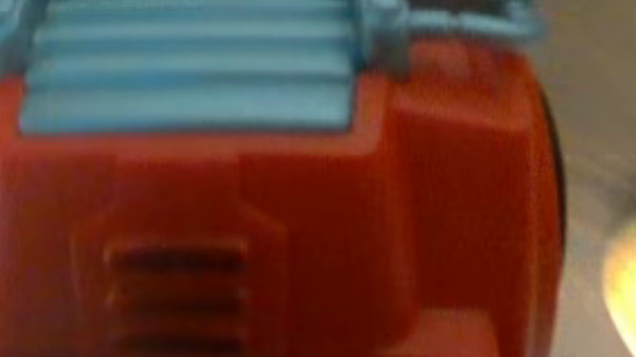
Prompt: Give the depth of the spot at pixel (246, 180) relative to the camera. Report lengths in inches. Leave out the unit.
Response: 2.4

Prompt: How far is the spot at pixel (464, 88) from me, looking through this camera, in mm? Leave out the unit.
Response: 69

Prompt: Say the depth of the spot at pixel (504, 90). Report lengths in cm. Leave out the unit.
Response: 7.1

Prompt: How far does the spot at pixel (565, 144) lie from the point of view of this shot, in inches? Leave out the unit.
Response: 10.8

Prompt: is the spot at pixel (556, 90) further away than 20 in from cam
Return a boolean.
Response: False

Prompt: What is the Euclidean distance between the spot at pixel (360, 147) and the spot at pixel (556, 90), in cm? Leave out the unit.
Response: 22.9

